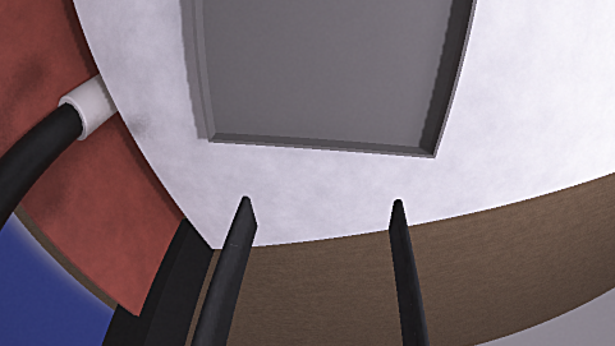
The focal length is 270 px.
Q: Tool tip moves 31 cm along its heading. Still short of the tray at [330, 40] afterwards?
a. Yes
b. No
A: b
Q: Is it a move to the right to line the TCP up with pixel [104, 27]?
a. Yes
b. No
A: b
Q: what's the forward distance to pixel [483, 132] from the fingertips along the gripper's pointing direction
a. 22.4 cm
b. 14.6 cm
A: a
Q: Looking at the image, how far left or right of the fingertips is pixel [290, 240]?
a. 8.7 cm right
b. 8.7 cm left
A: b
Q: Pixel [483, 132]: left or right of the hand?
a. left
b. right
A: b
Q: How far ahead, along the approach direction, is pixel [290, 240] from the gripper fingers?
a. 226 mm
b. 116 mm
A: a
